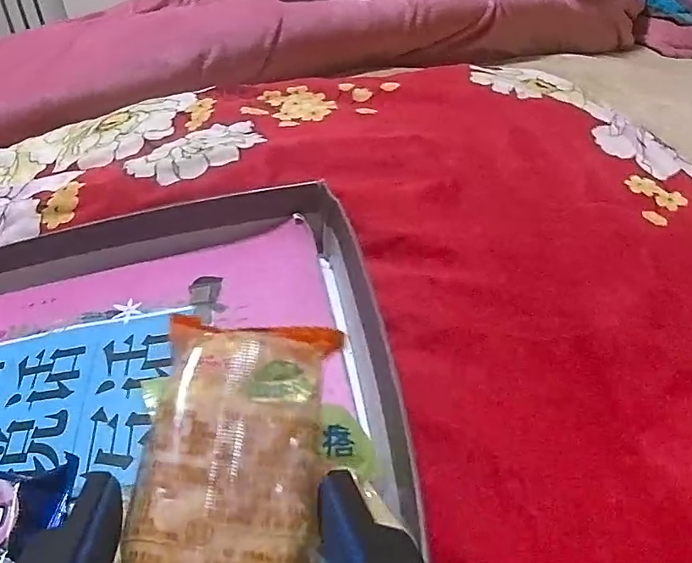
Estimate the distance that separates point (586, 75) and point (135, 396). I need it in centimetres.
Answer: 67.8cm
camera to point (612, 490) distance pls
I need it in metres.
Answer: 0.154m
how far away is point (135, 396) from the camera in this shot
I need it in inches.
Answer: 8.0in
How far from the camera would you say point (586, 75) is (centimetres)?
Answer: 61.5cm
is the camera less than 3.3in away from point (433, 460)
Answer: no
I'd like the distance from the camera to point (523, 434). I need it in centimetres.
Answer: 17.7cm
